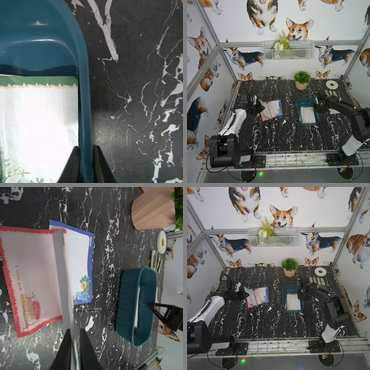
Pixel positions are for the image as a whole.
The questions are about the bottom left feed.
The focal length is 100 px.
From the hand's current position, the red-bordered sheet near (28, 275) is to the left.
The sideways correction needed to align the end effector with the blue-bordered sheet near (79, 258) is 0.6 centimeters right.
